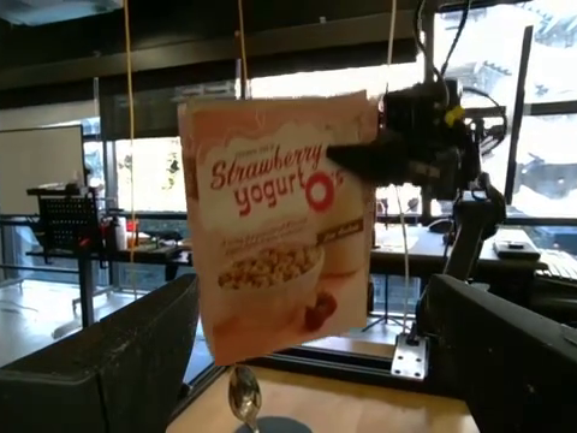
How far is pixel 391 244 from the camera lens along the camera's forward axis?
1085 mm

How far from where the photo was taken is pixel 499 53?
3.059m

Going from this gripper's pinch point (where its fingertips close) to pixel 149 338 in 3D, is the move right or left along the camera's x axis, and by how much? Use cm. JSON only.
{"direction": "left", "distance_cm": 3.3}

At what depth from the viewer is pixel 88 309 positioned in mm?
2767

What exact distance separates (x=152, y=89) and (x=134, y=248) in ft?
6.595

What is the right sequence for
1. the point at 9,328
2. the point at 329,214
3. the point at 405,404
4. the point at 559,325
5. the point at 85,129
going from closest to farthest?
1. the point at 559,325
2. the point at 329,214
3. the point at 405,404
4. the point at 9,328
5. the point at 85,129

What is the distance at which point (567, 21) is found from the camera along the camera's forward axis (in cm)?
290.9

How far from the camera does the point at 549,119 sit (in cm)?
307.1

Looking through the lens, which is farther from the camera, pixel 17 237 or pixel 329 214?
pixel 17 237

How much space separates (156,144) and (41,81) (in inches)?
54.20

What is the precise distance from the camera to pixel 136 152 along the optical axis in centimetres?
370.1

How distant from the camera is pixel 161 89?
362.3cm

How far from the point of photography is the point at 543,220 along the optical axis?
312.4 centimetres

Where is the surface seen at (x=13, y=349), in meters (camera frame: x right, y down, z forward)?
(-1.950, 0.943, 2.663)

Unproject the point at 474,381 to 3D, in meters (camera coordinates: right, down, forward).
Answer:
(0.041, 0.037, 0.086)

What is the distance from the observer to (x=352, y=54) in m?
3.238

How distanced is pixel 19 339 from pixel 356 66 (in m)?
3.392

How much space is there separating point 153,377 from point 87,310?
10.237 feet

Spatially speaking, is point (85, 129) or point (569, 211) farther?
point (85, 129)

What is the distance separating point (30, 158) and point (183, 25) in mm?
1927

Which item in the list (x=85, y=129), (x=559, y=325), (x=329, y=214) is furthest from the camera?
(x=85, y=129)

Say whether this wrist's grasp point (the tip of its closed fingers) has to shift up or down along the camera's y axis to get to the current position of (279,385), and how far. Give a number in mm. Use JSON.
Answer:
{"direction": "down", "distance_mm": 254}

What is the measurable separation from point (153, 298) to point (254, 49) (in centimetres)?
357.3

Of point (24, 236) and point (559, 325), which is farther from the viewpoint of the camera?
point (24, 236)

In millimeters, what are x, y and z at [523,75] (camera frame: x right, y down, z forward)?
(500, -301, 840)

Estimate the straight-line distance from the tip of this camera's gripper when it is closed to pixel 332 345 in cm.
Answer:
69.9

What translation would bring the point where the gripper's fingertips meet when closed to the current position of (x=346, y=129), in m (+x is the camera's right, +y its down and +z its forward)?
(0.056, -0.115, 0.316)
